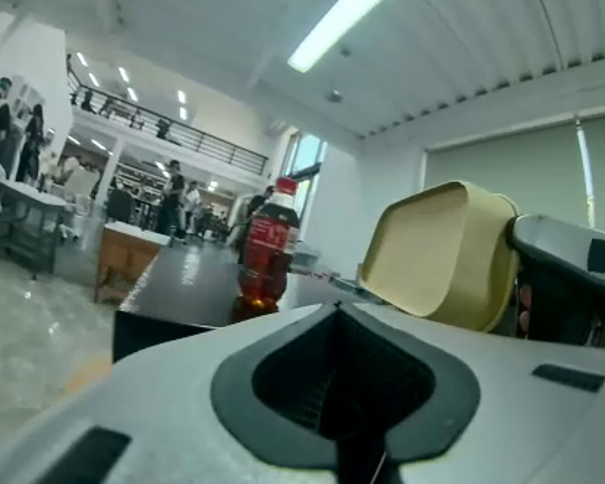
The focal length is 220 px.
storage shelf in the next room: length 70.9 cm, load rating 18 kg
### the depth at the red bottle near <265, 254>?
0.27 m

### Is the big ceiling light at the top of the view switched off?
No, it's on.

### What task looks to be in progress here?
A gripper seems to be handling a pale yellow container near a table.

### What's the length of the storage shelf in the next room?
70.9 cm

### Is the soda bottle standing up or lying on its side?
Standing upright

